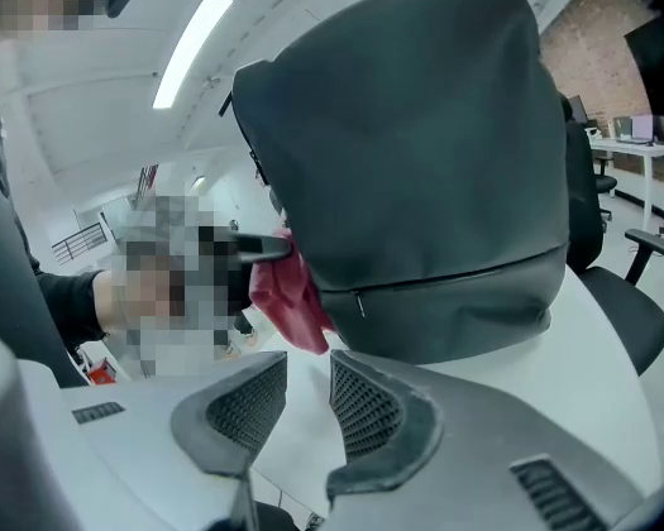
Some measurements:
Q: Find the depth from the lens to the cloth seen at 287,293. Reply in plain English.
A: That's 9.4 inches.
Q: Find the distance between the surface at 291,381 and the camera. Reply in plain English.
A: It's 11.6 inches away.
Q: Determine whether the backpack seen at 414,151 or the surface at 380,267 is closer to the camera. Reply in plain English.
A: The backpack seen at 414,151 is nearer the lens.
